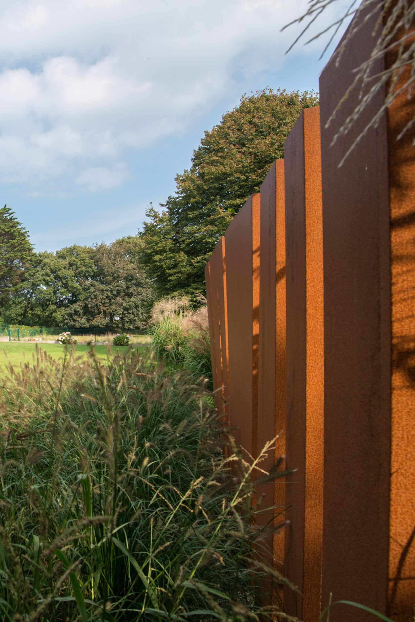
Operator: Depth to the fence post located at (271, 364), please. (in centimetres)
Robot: 190.3 centimetres.
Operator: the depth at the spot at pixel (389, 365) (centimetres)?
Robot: 127.1 centimetres.
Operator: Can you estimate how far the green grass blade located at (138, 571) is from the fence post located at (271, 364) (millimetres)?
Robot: 976 millimetres.
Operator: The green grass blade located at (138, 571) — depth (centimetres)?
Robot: 153.4 centimetres.
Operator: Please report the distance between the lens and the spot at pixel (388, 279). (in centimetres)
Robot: 127.9 centimetres.
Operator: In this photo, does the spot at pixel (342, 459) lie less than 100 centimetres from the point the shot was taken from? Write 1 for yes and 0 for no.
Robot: 0
